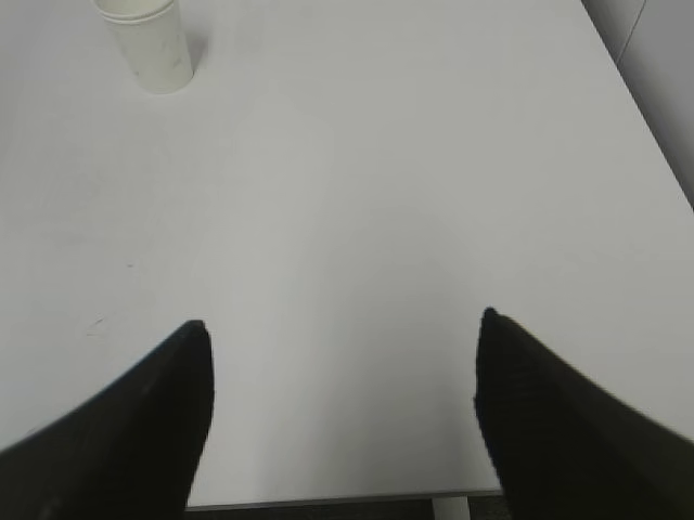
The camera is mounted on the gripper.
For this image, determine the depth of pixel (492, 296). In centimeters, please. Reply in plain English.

The distance from the camera to pixel (492, 296) is 37.5 cm.

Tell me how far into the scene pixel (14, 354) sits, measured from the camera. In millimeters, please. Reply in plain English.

Pixel (14, 354) has a depth from the camera of 357 mm.

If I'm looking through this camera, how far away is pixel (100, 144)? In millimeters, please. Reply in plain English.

From the lens, pixel (100, 144) is about 467 mm away.

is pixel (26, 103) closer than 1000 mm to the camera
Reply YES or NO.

YES

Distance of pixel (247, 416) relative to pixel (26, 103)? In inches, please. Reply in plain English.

distance from pixel (26, 103) to pixel (247, 416) is roughly 14.8 in

